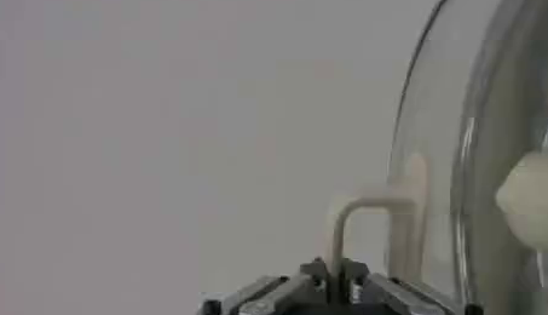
1. Can you tell how far the spot at (x=274, y=234) is from the camera?
Options: 27.9 centimeters | 52.1 centimeters | 15.0 centimeters | 97.3 centimeters
52.1 centimeters
2. Camera-to-pale cream handle at (x=375, y=225) range?
Options: 51.0 centimeters | 184.9 centimeters | 352.0 centimeters | 97.1 centimeters
51.0 centimeters
3. Tell me the distance from the camera to the spot at (x=386, y=80).
Options: 50.0 centimeters | 90.8 centimeters
50.0 centimeters
4. Between the pale cream handle at (x=375, y=225) and the spot at (x=41, y=7), what's the distance?
Options: 5.1 centimeters | 23.4 centimeters | 10.9 centimeters | 50.5 centimeters
50.5 centimeters
5. Find the distance between the spot at (x=274, y=234) and the spot at (x=386, y=80).
Options: 52.4 centimeters | 24.5 centimeters
24.5 centimeters
6. Need depth of the spot at (x=41, y=7) from the camera.
Options: 53.1 centimeters | 97.2 centimeters | 29.0 centimeters | 15.8 centimeters
53.1 centimeters
